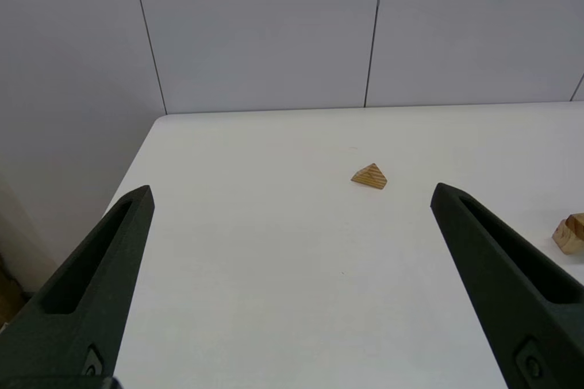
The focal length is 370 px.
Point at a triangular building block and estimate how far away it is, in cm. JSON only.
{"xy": [369, 177], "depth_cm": 54.4}
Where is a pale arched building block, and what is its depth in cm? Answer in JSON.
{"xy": [565, 236], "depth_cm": 42.2}
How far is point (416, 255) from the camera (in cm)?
42.9
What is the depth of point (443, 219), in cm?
11.9
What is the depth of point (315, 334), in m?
0.36
